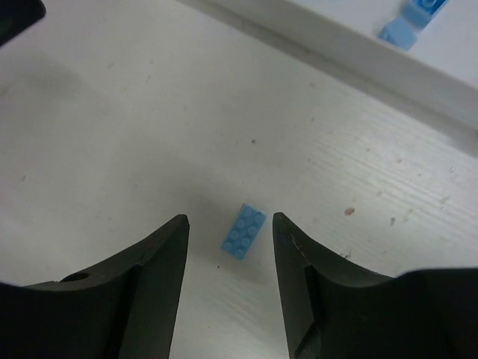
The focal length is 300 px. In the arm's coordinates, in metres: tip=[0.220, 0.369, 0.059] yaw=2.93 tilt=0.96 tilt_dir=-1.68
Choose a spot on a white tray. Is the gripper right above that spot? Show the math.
White tray: at (351, 56)
Where the gripper would land: (240, 217)
Gap right in the image ~ 0.067 m
Gap up in the image ~ 0.091 m
Image right, in the arm's axes = (cos(yaw), sin(yaw)) = (cos(2.93), sin(2.93)) = (-0.978, 0.210)
Image up, in the arm's axes = (-sin(yaw), cos(yaw)) = (-0.210, -0.978)
Move = gap right * image right + gap up * image up = 0.067 * (-0.978, 0.210) + 0.091 * (-0.210, -0.978) = (-0.085, -0.075) m
Goal = tip + move = (0.220, 0.369) + (-0.085, -0.075) = (0.135, 0.294) m
Distance to move = sqrt((-0.085)**2 + (-0.075)**2) = 0.113 m
Lined up (within 0.02 m)? 0.113 >= 0.02, so no
